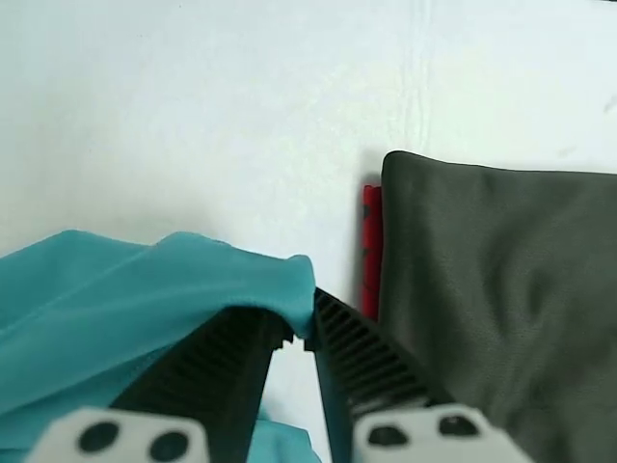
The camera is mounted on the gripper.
### What is the distance between the camera and the point at column 429, row 206? (in cm) Return JSON.
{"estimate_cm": 20.9}

### From the camera, how far is the point at column 36, row 96? (in cm) Return JSON.
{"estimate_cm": 23.5}

### How far is the point at column 36, row 96 from the point at column 429, row 206? (in cm) Return JSON.
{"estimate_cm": 21.6}

### Is the point at column 82, row 176 nearer the camera than the point at column 562, row 53 is? Return JSON.
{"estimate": true}

### From this vantage point, how far off is the point at column 179, row 212? (in cm) Return JSON.
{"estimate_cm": 22.7}

